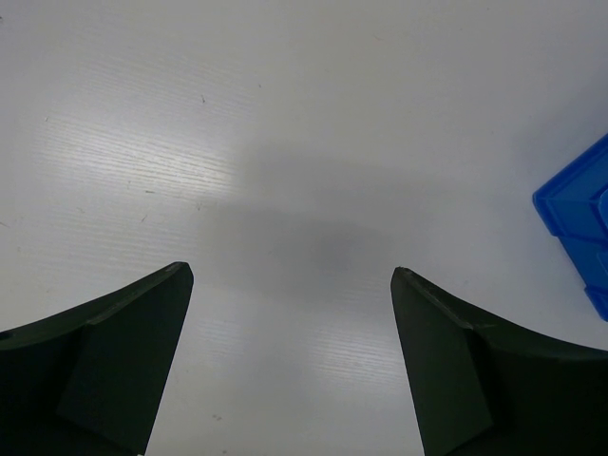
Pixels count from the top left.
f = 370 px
The blue divided bin at <571, 203>, left of the hand or right of it?
Right.
What forward distance along the gripper's pointing direction separates the fingertips from the blue divided bin at <571, 203>? Round it.
16 cm.
